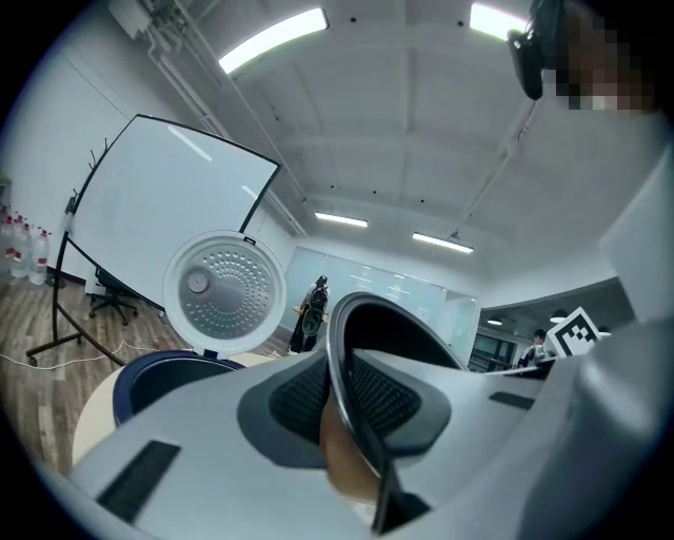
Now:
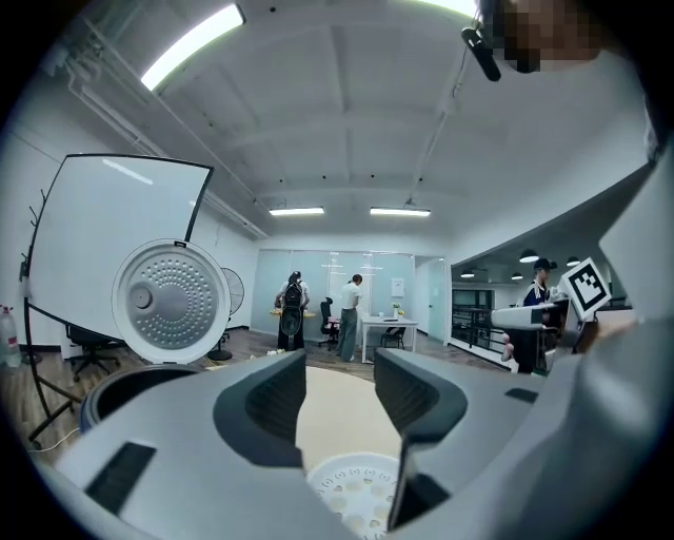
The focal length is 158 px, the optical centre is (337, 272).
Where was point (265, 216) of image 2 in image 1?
[310, 217]
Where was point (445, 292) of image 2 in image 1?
[469, 335]
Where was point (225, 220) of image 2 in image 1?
[272, 212]
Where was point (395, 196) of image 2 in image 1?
[441, 226]
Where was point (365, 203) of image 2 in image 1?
[410, 226]
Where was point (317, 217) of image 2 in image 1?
[359, 230]
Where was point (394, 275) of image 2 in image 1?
[421, 305]
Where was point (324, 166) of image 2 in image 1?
[378, 181]
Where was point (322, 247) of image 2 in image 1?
[357, 259]
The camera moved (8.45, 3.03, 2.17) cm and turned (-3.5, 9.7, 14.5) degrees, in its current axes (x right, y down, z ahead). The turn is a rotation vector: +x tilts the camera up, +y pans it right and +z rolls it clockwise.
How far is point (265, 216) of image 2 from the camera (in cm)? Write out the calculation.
Same point in image 1: (310, 217)
Lens distortion: small
Without the rotation = (310, 217) rotated by (3.5, -9.7, -14.5) degrees = (265, 216)
Shift in x = 265 - 265 = 0 px, too small to triangulate
Estimated depth ≈ 440.6 cm
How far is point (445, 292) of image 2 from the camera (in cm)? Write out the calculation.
Same point in image 1: (469, 335)
Lens distortion: too large to triangulate
Estimated depth ≈ 363.0 cm
